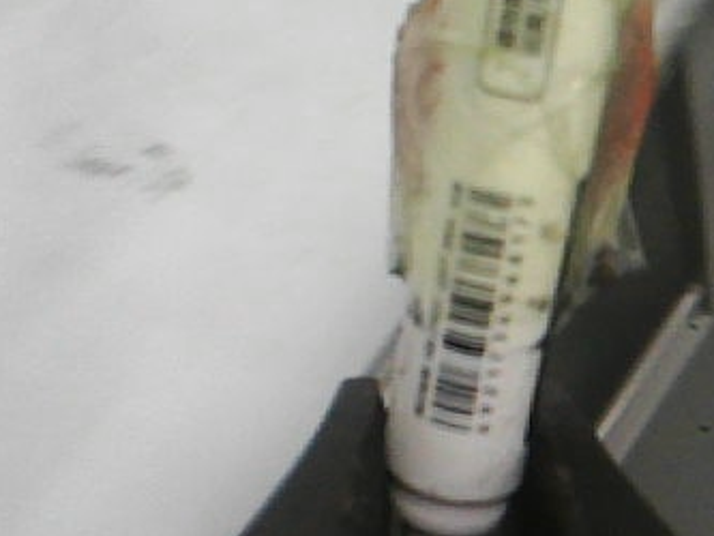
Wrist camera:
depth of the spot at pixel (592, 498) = 89 mm
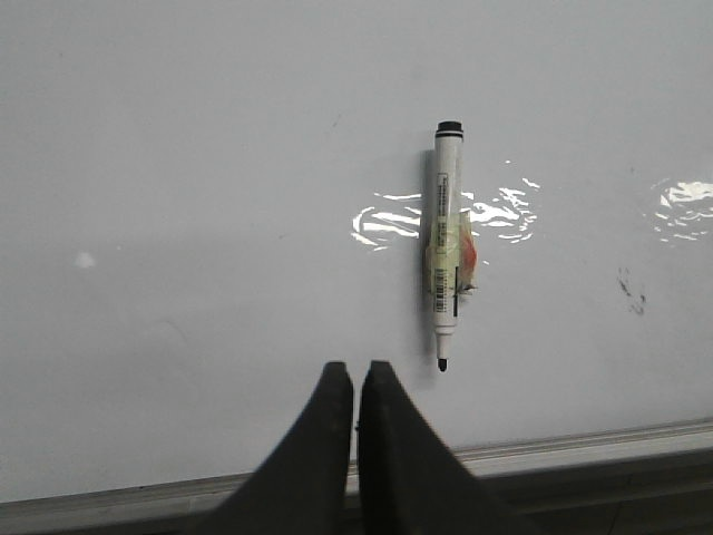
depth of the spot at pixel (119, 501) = 309 mm
